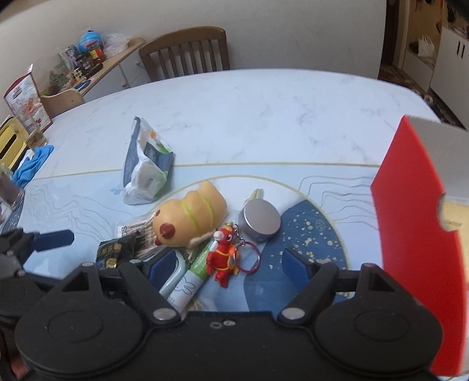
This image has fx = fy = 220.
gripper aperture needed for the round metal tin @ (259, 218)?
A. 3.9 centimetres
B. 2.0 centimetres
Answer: A. 3.9 centimetres
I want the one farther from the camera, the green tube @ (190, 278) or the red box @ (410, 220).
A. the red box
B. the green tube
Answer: B. the green tube
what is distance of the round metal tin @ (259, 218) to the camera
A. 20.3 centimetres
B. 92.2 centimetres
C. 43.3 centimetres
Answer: A. 20.3 centimetres
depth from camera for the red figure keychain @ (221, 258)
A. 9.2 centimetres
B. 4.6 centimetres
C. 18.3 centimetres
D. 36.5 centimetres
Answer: C. 18.3 centimetres
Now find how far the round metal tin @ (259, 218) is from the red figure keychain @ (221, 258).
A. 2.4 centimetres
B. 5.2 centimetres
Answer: B. 5.2 centimetres
